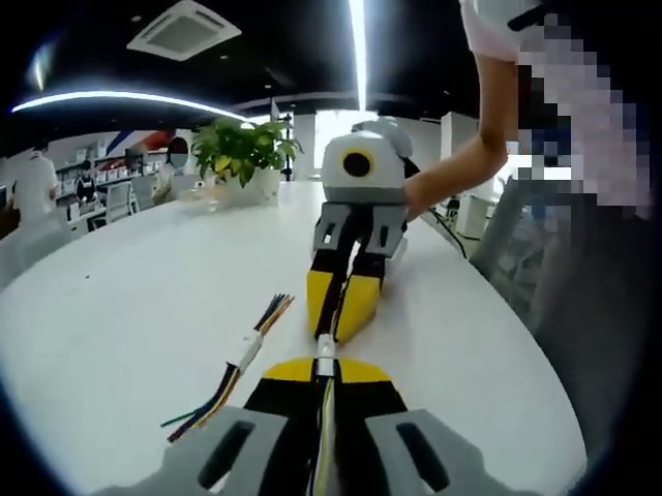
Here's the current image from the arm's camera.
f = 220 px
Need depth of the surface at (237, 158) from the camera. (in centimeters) 55.0 cm
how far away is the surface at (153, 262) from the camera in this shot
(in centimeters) 25.7 cm
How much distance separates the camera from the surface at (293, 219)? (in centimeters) 48.9 cm
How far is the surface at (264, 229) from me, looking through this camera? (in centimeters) 41.6 cm
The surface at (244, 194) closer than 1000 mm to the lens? yes
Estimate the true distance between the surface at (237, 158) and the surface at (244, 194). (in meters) 0.120 m
